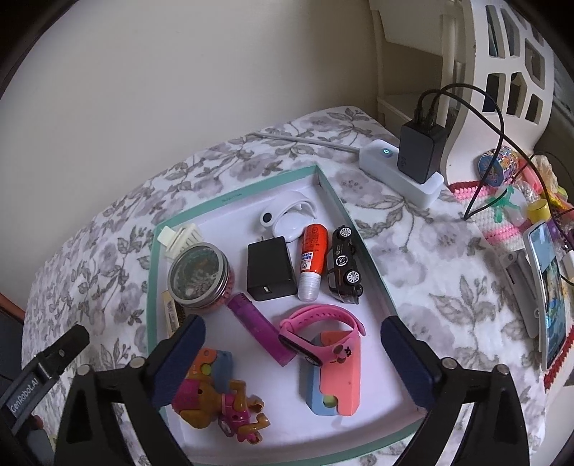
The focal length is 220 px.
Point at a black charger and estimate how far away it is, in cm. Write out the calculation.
Pixel: (270, 269)
Opposite edges: (262, 240), (273, 298)
Size in the image = sqrt((273 - 262)^2 + (298 - 240)^2) = 59 px
Physical size ≈ 5.6 cm
Depth = focal length * physical size / size in the image = 220 * 5.6 / 59 = 20.9 cm
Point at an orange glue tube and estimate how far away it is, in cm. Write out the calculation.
Pixel: (313, 262)
Opposite edges: (309, 302), (317, 223)
Size in the image = sqrt((317 - 309)^2 + (302 - 223)^2) = 79 px
Physical size ≈ 7.7 cm
Depth = focal length * physical size / size in the image = 220 * 7.7 / 79 = 21.4 cm
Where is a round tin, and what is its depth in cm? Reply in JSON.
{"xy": [199, 274], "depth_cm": 20.8}
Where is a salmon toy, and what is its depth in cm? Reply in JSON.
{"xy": [337, 376], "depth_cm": 14.4}
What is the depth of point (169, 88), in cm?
28.6
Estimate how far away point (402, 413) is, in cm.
13.1
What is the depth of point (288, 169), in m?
0.31
